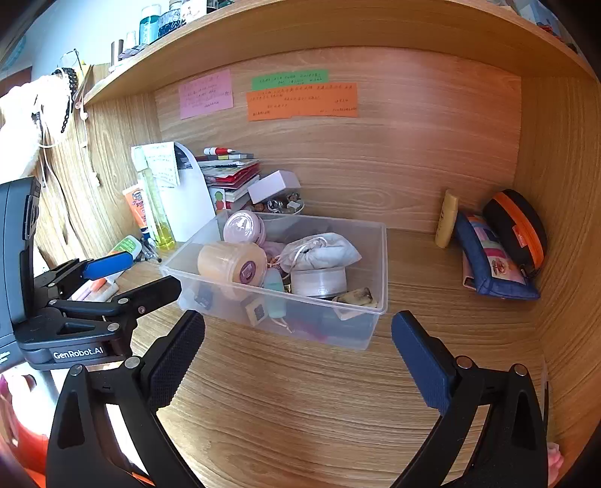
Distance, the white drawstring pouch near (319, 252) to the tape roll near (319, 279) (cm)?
Roughly 3.8 cm

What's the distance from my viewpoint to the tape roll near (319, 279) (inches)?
Roughly 9.9 in

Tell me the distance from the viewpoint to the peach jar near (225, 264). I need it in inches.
Roughly 9.4 in

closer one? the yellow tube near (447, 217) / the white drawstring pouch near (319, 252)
The white drawstring pouch

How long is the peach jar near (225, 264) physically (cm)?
Roughly 8.7 cm

